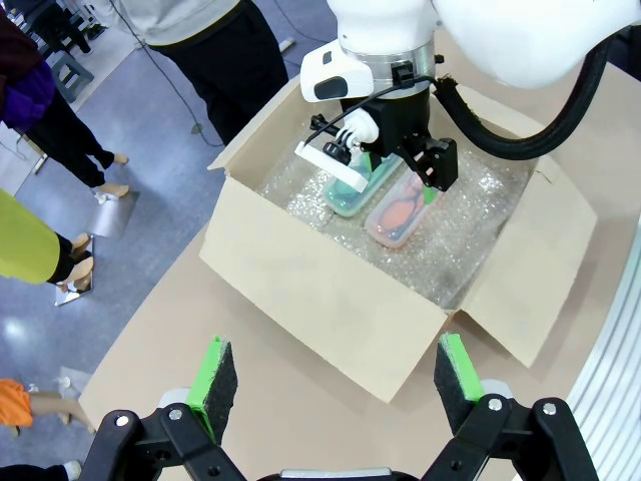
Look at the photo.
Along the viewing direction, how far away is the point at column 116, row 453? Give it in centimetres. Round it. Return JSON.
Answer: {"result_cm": 7}
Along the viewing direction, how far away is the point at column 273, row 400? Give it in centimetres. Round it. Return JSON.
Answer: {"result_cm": 45}
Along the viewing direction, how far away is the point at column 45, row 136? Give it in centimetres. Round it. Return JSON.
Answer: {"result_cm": 130}
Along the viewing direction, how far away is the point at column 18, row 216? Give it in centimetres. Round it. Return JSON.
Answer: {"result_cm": 111}
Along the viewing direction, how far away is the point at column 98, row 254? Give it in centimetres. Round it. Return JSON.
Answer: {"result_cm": 174}
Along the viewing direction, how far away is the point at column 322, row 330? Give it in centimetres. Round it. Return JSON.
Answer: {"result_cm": 42}
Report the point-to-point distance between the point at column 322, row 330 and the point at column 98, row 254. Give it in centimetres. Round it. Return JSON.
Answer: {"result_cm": 179}
